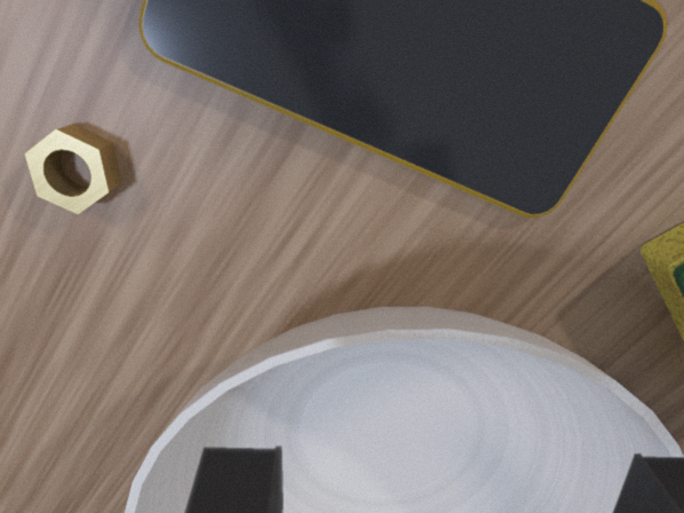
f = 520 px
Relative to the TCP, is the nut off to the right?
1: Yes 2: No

2

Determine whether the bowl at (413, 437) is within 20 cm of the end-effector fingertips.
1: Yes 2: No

1

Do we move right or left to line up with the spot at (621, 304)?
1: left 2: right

2

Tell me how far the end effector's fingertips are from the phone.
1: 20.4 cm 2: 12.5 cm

2

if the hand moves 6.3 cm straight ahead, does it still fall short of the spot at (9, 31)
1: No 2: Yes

2

